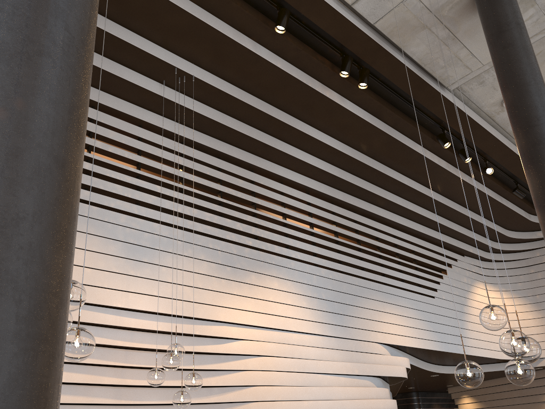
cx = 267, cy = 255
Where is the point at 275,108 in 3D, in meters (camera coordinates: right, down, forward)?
(0.11, -2.00, 6.39)

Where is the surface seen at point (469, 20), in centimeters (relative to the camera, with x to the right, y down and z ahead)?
(238, -276, 552)

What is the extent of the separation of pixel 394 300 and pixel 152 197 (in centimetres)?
475

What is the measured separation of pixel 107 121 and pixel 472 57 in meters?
4.67

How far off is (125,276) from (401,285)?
17.6 ft

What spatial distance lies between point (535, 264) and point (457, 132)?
5.31 m

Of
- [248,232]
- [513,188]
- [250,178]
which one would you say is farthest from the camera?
[513,188]

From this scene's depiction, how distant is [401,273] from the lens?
8655 mm

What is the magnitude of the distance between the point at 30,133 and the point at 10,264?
0.26 meters

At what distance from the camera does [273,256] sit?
255 inches

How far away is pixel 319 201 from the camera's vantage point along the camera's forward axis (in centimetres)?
772

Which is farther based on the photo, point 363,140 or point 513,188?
point 513,188

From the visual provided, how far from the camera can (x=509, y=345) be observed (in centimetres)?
282

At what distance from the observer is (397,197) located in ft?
28.3

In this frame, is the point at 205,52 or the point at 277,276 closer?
the point at 205,52

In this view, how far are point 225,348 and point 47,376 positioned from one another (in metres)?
4.83

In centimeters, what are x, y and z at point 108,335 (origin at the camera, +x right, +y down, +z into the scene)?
(-158, 80, 470)

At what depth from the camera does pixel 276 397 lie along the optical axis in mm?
5722

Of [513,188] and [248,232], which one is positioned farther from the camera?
[513,188]

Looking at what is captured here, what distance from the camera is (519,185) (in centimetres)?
959

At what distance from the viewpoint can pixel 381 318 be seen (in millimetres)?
7788

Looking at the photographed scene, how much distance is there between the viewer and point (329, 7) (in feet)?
16.9

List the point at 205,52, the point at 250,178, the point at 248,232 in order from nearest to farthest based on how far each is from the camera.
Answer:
1. the point at 205,52
2. the point at 248,232
3. the point at 250,178
